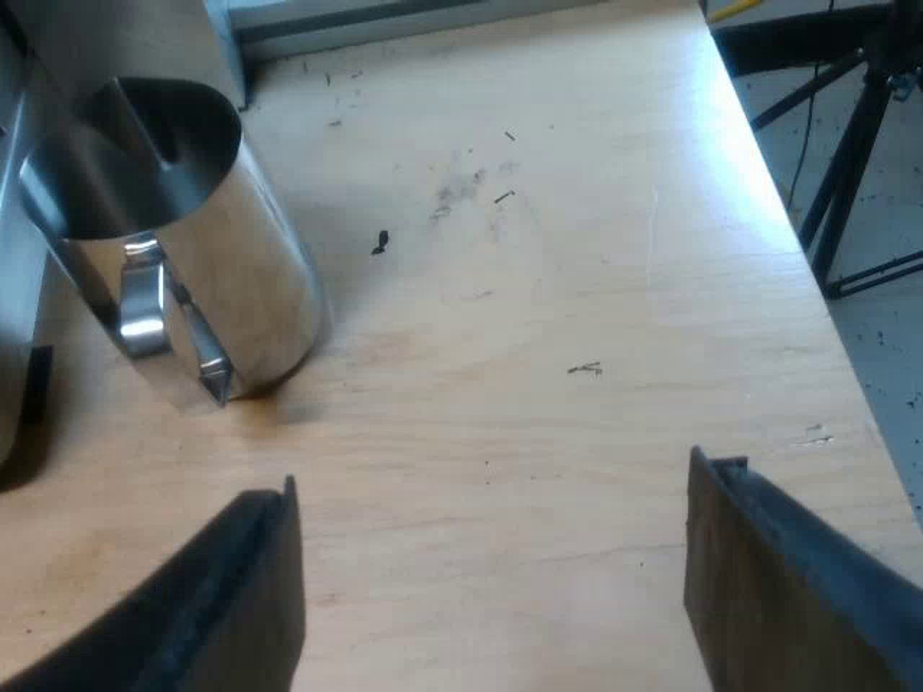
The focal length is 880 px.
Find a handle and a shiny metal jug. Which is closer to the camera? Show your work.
Handle: at (170, 345), depth ≈ 25.5 cm
Shiny metal jug: at (149, 198), depth ≈ 31.7 cm
Depths: 25.5 < 31.7
Closer: handle
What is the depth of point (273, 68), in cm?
44.9
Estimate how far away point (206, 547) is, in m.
0.095
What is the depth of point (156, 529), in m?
0.306
